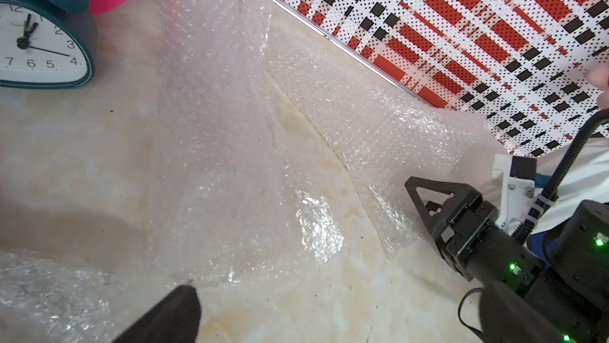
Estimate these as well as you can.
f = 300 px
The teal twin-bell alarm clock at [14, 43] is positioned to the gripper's left.
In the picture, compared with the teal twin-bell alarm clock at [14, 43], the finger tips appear lower.
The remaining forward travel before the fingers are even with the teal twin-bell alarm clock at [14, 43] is 16.6 cm.
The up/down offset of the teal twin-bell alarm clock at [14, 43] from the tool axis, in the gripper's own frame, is 4.2 cm up.
